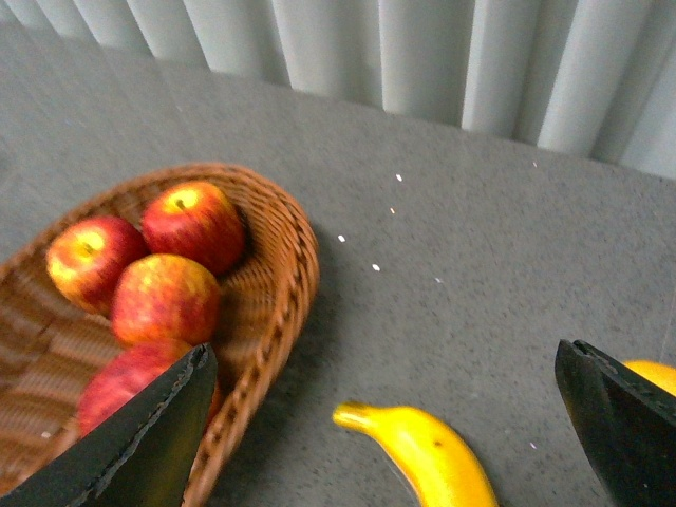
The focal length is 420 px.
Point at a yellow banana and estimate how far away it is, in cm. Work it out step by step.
Pixel: (442, 469)
Endpoints: (402, 471), (446, 426)
Span in the image = √((446 - 402)² + (471 - 426)²) = 63 px
True span ≈ 3.4 cm
Depth = focal length × true span / span in the image = 420 × 3.4 / 63 = 22.7 cm
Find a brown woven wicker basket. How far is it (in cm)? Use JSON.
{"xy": [55, 345], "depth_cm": 32.8}
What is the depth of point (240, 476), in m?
0.263
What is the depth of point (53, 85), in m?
0.698
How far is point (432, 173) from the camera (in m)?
0.419
